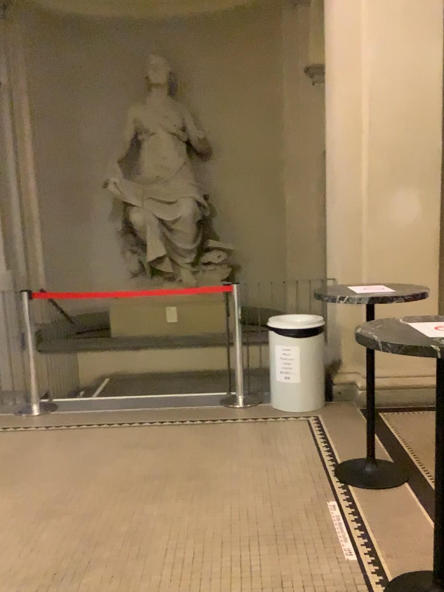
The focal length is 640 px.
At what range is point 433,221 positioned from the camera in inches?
195

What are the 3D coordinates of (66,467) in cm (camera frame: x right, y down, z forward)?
(-99, 110, 407)

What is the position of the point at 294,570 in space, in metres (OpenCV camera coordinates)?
(0.32, 1.21, 2.77)

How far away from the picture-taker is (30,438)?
4645mm

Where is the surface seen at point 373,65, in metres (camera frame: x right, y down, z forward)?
(1.13, -1.72, 4.82)

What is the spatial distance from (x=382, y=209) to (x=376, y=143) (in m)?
0.50

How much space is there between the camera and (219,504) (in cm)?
347

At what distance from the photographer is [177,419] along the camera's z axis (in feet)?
16.2

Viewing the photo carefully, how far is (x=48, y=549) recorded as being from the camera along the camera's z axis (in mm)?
3057

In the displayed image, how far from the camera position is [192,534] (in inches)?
124

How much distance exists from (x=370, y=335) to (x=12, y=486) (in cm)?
257

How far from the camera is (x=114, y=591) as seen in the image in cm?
268

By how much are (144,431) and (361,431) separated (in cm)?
157

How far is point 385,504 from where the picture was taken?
11.0 ft

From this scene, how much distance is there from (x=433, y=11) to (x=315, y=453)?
3325 millimetres

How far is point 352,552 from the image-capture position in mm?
2878
